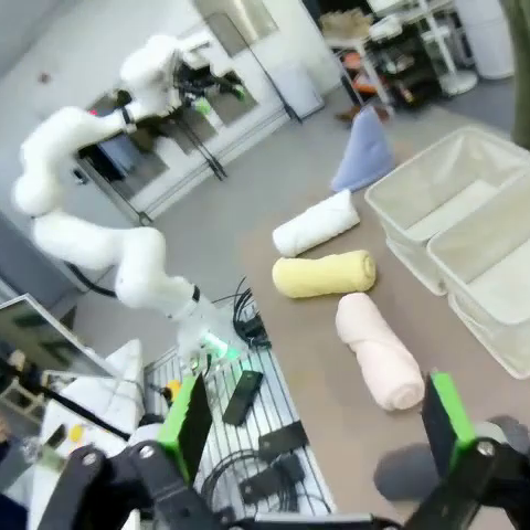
1. Q: distance between the pink roll at (x=389, y=367) and the yellow roll at (x=337, y=273)?
263 mm
2. Determine whether the towel at (x=330, y=218) is wider than 40 mm.
yes
3. How wide do my fingers need to spread to hold the pink roll at (x=389, y=367)?
72 mm
4. What's the real length of the yellow roll at (x=337, y=273), longest dimension?
221 mm
5. How long is the towel at (x=330, y=218) physically?
209 mm
6. Camera-to-pink roll at (x=389, y=367) range?
569 mm
7. Estimate the yellow roll at (x=337, y=273)'s real width, not how big it looks in the image.
74 mm
